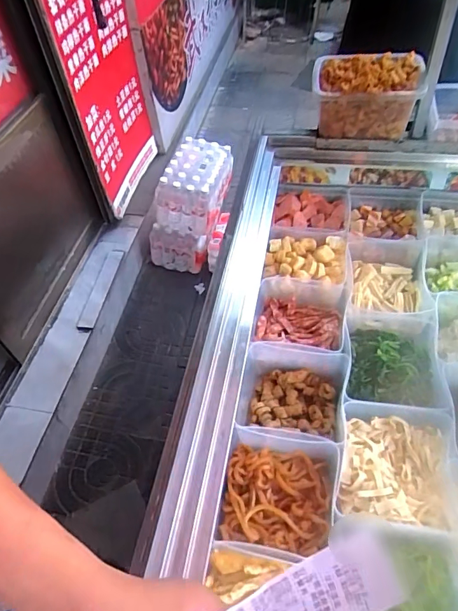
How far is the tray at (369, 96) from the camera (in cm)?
83.3
